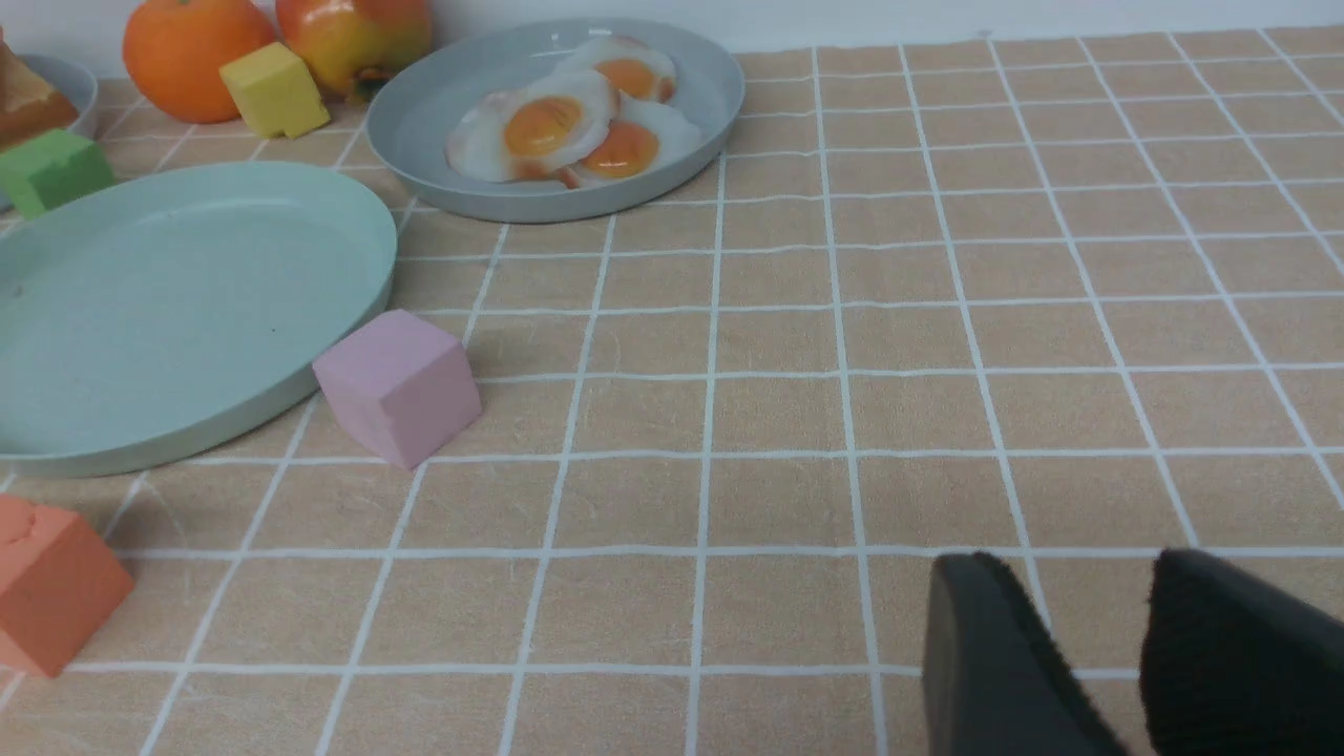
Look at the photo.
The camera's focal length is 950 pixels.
Operator: Identify the egg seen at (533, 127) and give its position relative to the camera as x, y, z in cm, using the axes x right, y up, z backward.
Robot: (-7.6, 12.8, -45.6)
